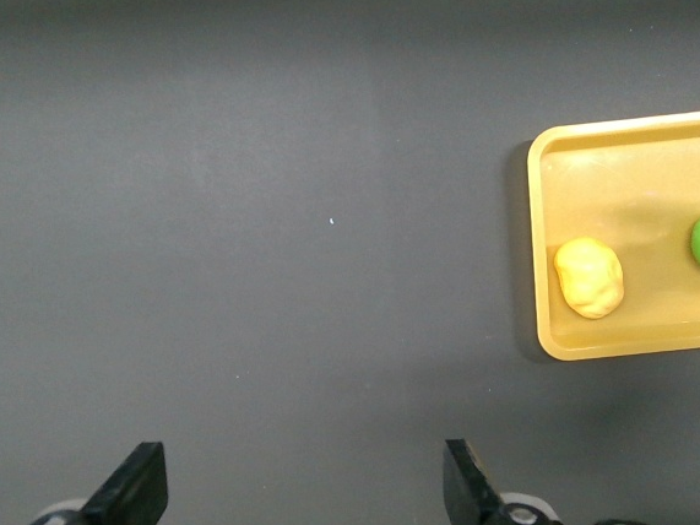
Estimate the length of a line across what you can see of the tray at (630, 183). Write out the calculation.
Physical size ~ 26.1 cm
Edge pixels: (624, 120), (638, 352)
Size in pixels = sqrt((638 - 624)**2 + (352 - 120)**2) = 232 px
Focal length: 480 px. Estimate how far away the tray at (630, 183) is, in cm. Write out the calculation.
Distance = focal length * physical size / size in pixels = 480 * 26.1 / 232 = 54.0 cm
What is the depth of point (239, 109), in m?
0.548
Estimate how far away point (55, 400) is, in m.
0.587
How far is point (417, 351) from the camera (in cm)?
57.4
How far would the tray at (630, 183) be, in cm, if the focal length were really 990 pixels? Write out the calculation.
Distance = focal length * physical size / size in pixels = 990 * 26.1 / 232 = 111.4 cm
